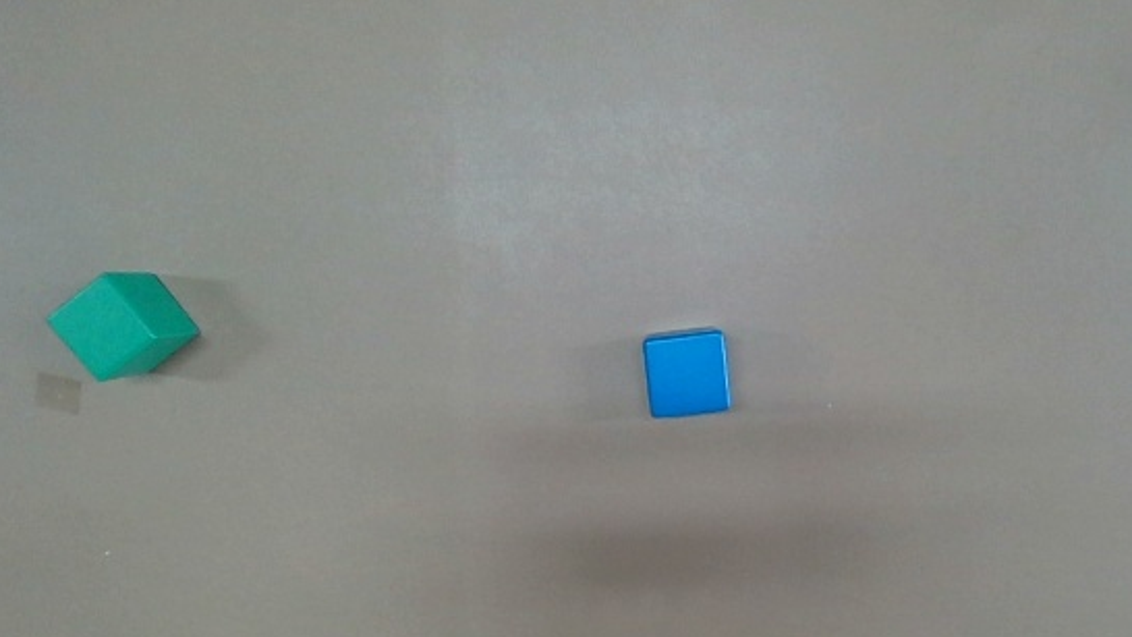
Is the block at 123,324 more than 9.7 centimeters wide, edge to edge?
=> no
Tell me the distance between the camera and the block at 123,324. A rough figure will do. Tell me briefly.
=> Maybe 49 centimeters.
